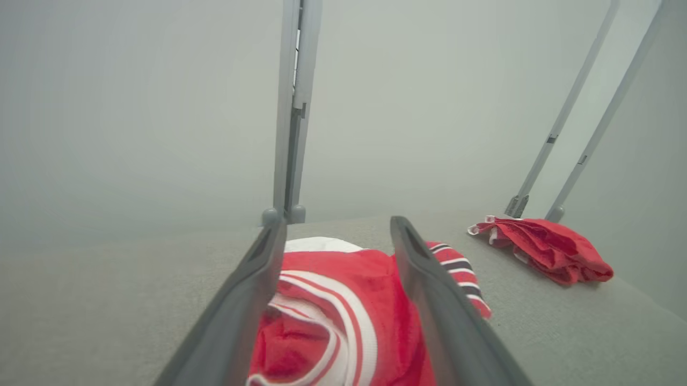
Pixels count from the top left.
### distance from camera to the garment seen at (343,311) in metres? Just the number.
0.145

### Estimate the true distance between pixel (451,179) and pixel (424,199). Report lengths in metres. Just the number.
0.111

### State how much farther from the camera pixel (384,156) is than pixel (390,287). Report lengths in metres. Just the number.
0.569

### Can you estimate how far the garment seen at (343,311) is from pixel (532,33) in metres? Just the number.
0.941

